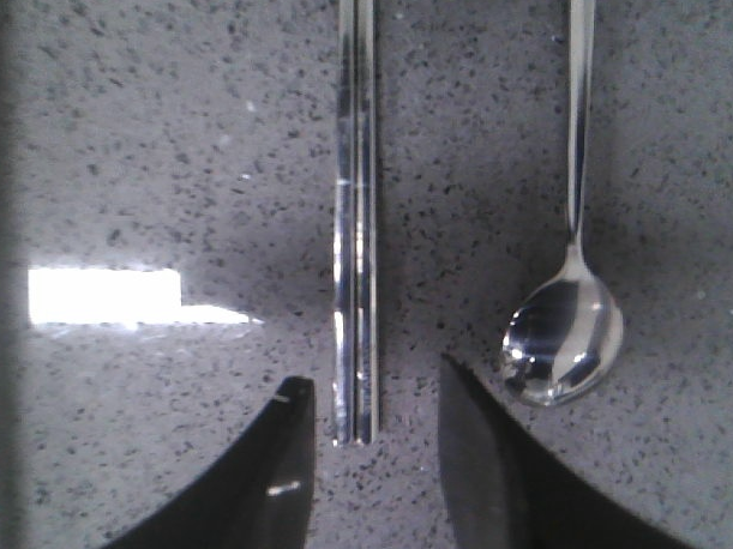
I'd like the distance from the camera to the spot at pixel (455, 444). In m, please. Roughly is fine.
~0.10 metres
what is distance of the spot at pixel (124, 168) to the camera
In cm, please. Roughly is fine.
~17 centimetres
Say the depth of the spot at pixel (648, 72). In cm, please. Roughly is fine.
~17 centimetres
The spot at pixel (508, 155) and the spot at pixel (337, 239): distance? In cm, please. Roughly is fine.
~6 centimetres
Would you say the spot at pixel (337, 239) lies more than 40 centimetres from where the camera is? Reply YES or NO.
NO
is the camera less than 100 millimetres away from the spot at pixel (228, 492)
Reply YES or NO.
YES
